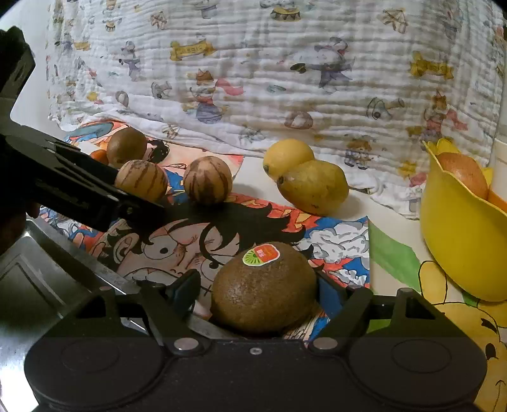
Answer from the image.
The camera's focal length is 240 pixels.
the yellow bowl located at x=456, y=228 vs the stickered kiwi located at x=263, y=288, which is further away the yellow bowl
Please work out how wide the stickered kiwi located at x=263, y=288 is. 6.3 cm
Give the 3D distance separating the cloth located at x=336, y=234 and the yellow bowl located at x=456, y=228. 11.7 cm
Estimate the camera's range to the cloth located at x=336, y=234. 21.7 cm
